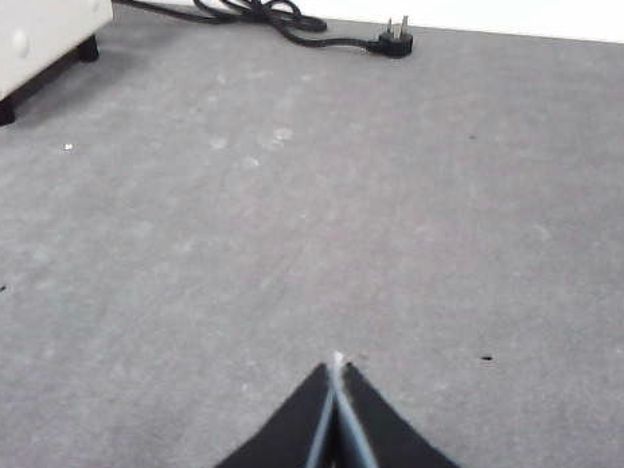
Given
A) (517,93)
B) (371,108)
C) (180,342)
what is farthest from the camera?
(517,93)

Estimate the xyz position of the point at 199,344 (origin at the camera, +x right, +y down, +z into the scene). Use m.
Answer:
(-0.054, 0.053, 0.291)

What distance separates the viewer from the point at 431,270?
13.41 inches

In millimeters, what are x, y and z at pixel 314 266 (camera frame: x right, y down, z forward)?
(1, 19, 341)

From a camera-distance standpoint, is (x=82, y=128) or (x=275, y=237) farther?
(x=82, y=128)

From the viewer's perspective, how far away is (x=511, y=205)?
40.0 cm

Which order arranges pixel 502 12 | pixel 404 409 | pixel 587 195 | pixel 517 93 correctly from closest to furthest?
pixel 404 409
pixel 587 195
pixel 517 93
pixel 502 12

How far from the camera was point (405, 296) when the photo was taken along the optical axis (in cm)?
32.2

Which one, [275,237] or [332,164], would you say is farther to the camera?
[332,164]

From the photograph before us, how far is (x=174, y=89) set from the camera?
1.769 ft

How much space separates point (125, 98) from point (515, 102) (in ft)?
1.106

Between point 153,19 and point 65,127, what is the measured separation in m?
0.275

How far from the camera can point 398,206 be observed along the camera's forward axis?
1.298 feet

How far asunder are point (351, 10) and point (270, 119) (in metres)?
0.287

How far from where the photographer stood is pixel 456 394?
0.268 meters

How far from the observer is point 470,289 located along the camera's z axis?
328 mm

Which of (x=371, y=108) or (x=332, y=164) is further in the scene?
(x=371, y=108)

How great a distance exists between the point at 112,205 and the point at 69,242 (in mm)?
43

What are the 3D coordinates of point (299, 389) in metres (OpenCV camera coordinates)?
(-0.002, 0.029, 0.113)

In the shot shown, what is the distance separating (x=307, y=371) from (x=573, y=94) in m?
0.419

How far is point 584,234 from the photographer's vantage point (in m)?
0.373

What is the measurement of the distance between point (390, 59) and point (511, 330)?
39.1 centimetres

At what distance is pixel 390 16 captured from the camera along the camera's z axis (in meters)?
0.716
